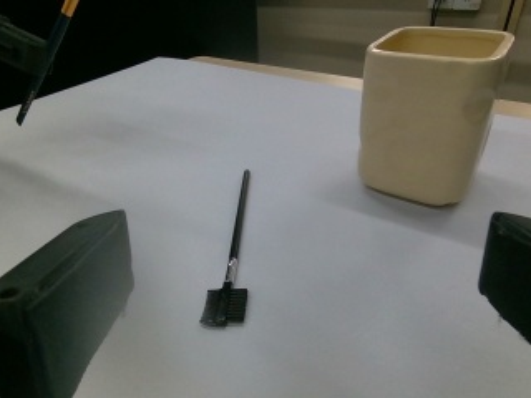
Ignore everything else; how wide is the cream square cup near (433,72)? -> About 8.4 cm across.
From end to end, how long is the cream square cup near (433,72)? -> Around 13.0 cm long.
